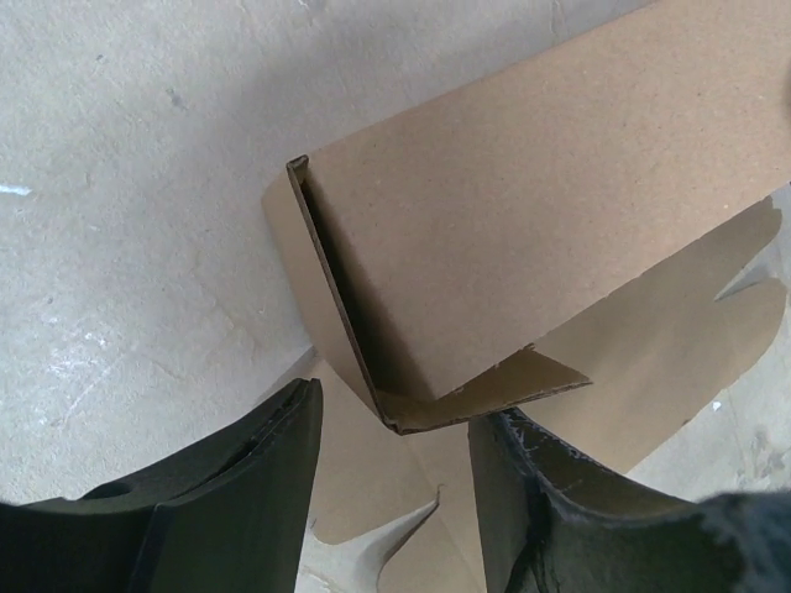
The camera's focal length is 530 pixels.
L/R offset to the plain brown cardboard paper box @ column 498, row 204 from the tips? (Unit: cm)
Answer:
Right: 2.2 centimetres
